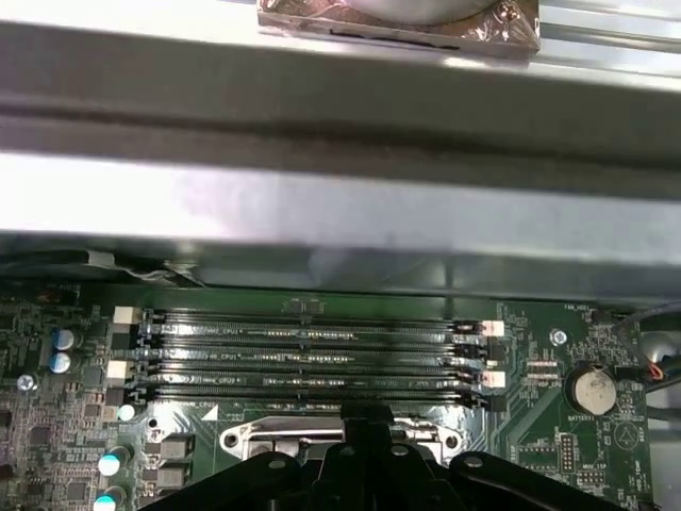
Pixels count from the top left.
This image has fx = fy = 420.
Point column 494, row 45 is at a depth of 24 cm.
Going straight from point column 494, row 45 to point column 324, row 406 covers 21 cm.
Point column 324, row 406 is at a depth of 18 cm.
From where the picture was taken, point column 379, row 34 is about 23 cm away.
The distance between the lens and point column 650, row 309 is 20 cm.
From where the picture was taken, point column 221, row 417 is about 18 cm away.
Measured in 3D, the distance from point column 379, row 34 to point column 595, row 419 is 23 cm.
